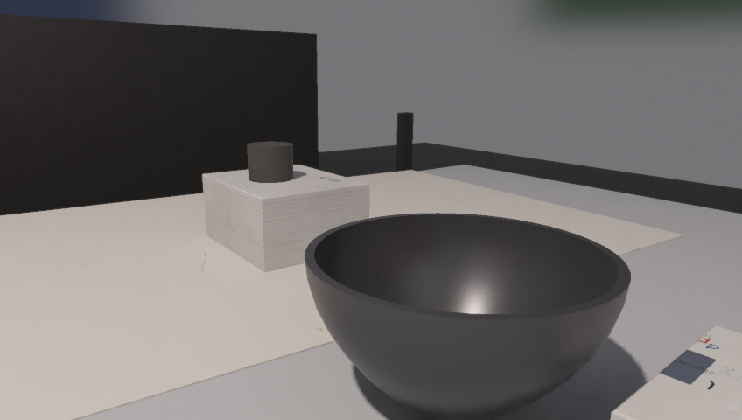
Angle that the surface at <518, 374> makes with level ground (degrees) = 66
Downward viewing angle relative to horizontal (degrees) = 14
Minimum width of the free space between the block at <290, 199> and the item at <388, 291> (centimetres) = 9.4
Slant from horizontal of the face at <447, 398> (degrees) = 56
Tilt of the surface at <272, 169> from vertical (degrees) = 0
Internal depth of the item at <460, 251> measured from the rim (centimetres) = 5.0
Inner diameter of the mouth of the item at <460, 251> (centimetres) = 9.7
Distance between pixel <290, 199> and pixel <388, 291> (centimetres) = 10.9
